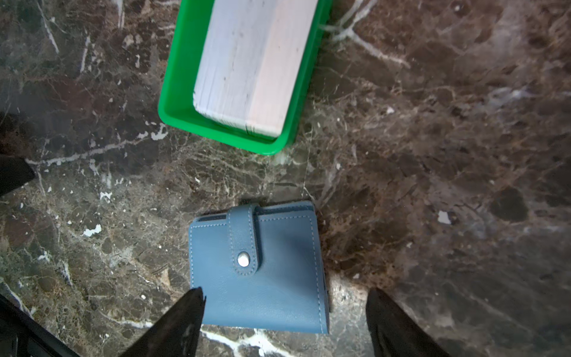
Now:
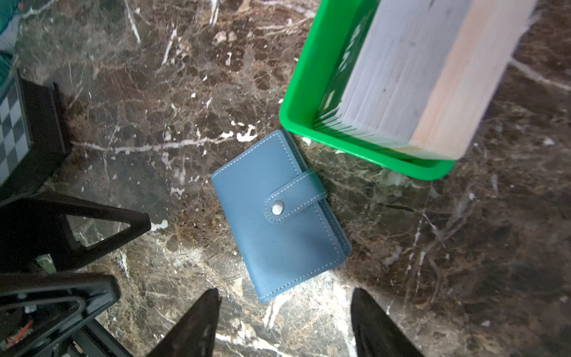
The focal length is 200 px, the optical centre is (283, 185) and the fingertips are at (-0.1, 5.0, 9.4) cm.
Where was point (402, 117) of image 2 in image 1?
[239, 102]
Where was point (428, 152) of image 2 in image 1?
[262, 131]
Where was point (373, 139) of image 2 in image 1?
[230, 123]
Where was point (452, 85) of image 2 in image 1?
[270, 69]
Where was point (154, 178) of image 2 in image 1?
[85, 185]
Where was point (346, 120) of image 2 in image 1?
[201, 109]
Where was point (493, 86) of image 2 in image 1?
[297, 64]
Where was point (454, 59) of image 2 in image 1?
[270, 45]
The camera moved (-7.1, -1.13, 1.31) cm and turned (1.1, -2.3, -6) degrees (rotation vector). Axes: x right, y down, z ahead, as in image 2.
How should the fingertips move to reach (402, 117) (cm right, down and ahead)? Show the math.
Same point in image 1: (239, 102)
Lens distortion: small
Without the rotation = (239, 102) rotated by (-1.1, 2.3, 6) degrees = (256, 103)
Parallax in x = 256 − 402 = -146 px
Pixels from centre = 256 − 283 = -27 px
Depth = (focal length × move right − pixels from centre × move ahead) ÷ parallax = (200 × (-7.1) − (-27) × 1.31) ÷ (-146) = (-1420 − (-35.37)) ÷ (-146) = -1384.63 ÷ (-146) = 9.5 cm
Right of the camera ≈ 5.6 cm
Down from the camera ≈ -3.0 cm
From the fingertips = (right, down, depth) − fingertips = (5.6, -3.0, 9.5) − (-0.1, 5.0, 9.4) = (5.7, -8.0, 0.1) cm
If I closed now, would that point be between the fingertips? no
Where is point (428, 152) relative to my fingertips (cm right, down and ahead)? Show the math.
Same point in image 1: (262, 131)
Lens distortion: small
Without the rotation = (262, 131) rotated by (-1.1, 2.3, 6) degrees = (276, 134)
Parallax in x = 276 − 428 = -152 px
Pixels from centre = 276 − 283 = -7 px
Depth = (focal length × move right − pixels from centre × move ahead) ÷ parallax = (200 × (-7.1) − (-7) × 1.31) ÷ (-152) = (-1420 − (-9.17)) ÷ (-152) = -1410.83 ÷ (-152) = 9.3 cm
Right of the camera = (x − centre x) × depth ÷ focal length = (428 − 283) × 9.3 ÷ 200 = 6.7 cm
Down from the camera = (y − centre y) × depth ÷ focal length = (152 − 185) × 9.3 ÷ 200 = -1.5 cm
From the fingertips = (right, down, depth) − fingertips = (6.7, -1.5, 9.3) − (-0.1, 5.0, 9.4) = (6.8, -6.5, -0.1) cm
If I closed now, would that point be between the fingertips? no
